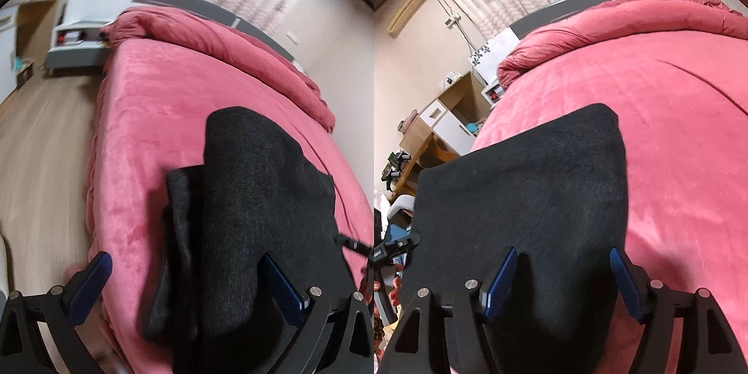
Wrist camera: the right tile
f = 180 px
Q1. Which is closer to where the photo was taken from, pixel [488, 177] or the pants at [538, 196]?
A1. pants at [538, 196]

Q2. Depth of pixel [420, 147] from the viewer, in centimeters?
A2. 95.6

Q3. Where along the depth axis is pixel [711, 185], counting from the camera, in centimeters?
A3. 10.3

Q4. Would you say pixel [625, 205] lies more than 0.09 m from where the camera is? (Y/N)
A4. Y

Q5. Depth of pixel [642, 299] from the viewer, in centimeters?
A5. 5.7

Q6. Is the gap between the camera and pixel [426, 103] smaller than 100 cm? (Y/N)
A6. N

